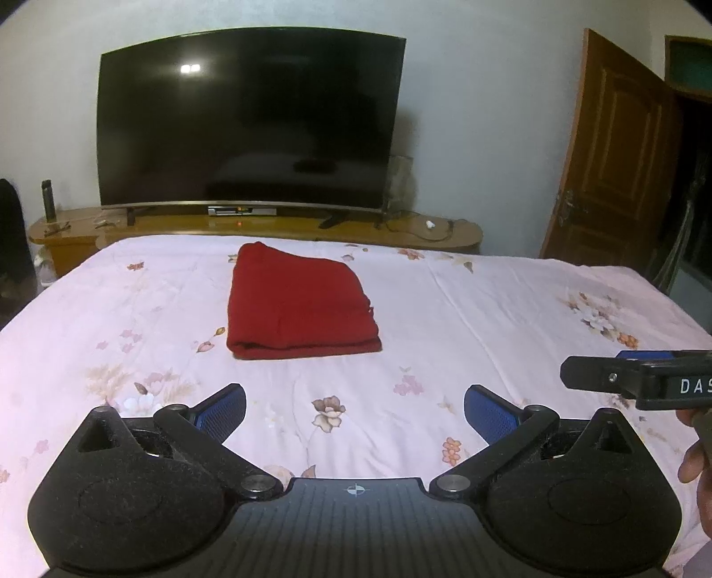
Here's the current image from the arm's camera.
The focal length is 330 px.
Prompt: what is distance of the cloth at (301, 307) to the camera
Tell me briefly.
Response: I'd say 505 millimetres.

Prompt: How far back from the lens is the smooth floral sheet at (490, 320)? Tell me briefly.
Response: The camera is 592 millimetres from the smooth floral sheet at (490, 320).

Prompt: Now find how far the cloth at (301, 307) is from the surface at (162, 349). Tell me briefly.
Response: It's about 223 millimetres.

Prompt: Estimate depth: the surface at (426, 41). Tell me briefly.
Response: It's 1086 millimetres away.

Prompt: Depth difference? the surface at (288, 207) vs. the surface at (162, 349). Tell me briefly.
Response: Around 817 millimetres deeper.

